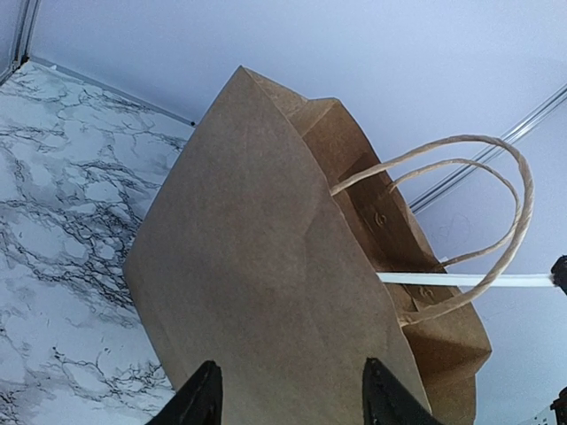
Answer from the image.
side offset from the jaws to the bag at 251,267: Left by 2.4 cm
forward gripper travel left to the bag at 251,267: 8.7 cm
